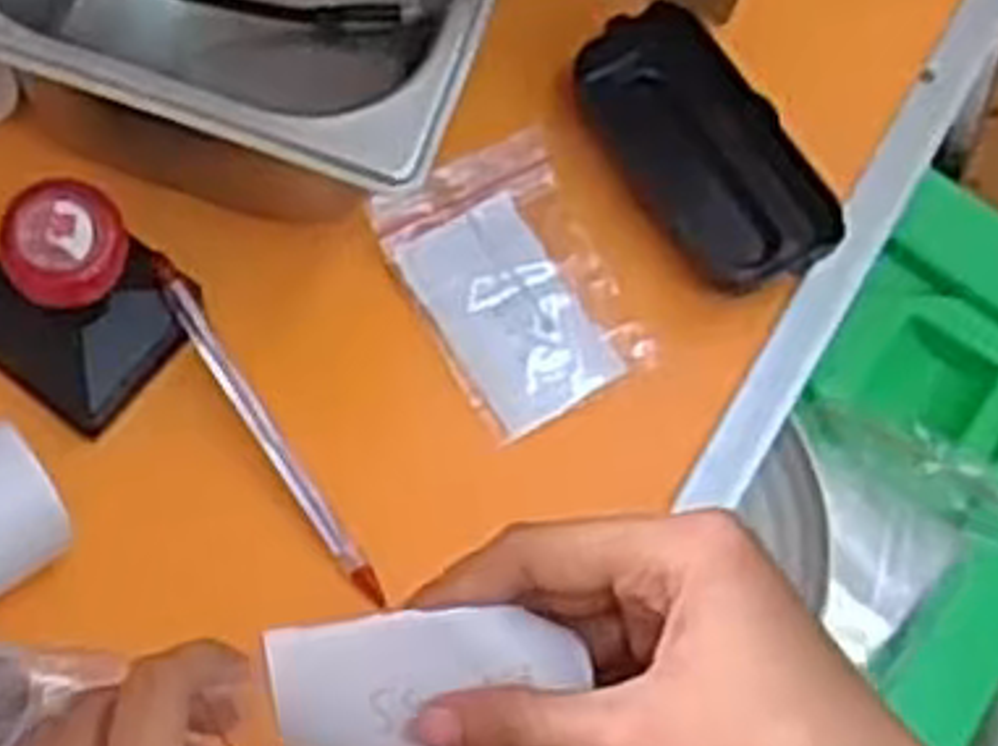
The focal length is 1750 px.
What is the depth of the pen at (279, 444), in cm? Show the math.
Edge pixels: (159, 266), (379, 610)
Actual size parallel to the image plane ≈ 13.7 cm
Size in pixels = √((379 − 159)² + (610 − 266)²) = 408 px
Distance from the camera = focal length × actual size / size in pixels = 1750 × 13.7 / 408 = 58.8 cm
